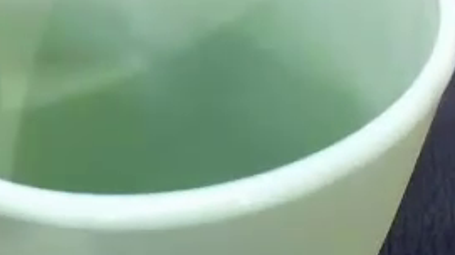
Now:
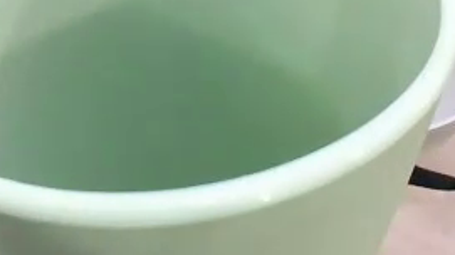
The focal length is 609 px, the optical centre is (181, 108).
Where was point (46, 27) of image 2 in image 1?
moved
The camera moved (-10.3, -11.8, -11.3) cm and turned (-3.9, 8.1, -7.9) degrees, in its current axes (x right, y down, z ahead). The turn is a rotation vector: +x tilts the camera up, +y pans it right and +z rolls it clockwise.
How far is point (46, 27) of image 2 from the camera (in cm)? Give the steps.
Match in image 1: it moved, so can't triangulate
Estimated depth ≈ 11.2 cm
